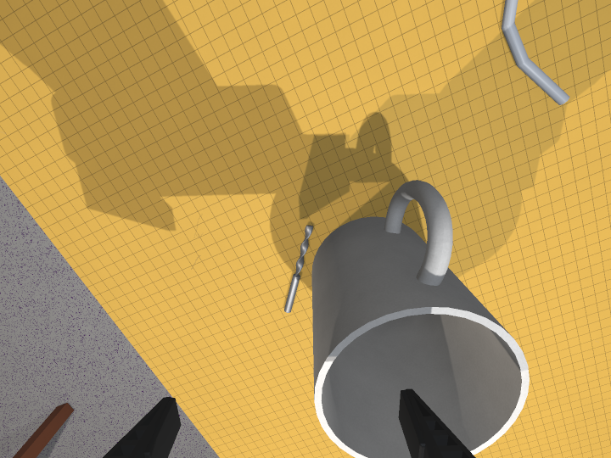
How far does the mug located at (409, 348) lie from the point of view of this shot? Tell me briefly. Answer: It's about 8.2 inches away.
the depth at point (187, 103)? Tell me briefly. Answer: Its depth is about 7.8 inches.
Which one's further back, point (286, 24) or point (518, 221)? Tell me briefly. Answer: Point (518, 221) is farther.
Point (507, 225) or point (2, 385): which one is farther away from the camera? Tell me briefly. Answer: Point (2, 385).
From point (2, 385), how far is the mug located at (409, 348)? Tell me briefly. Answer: Around 65.3 inches.
